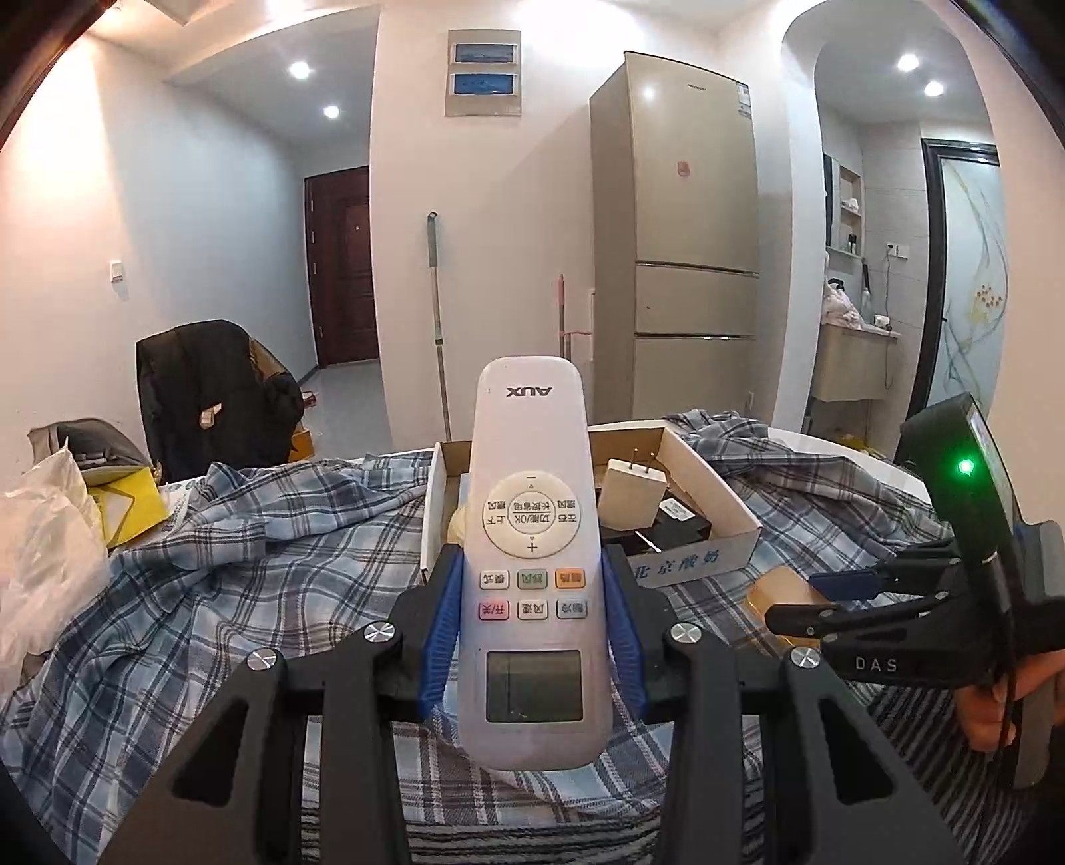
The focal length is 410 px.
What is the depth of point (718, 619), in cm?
24.0
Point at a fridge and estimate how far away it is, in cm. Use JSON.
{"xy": [674, 175], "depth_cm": 109.3}
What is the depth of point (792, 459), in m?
0.351
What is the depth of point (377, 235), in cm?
145.2
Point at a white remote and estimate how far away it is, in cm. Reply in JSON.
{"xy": [534, 668], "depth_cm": 9.5}
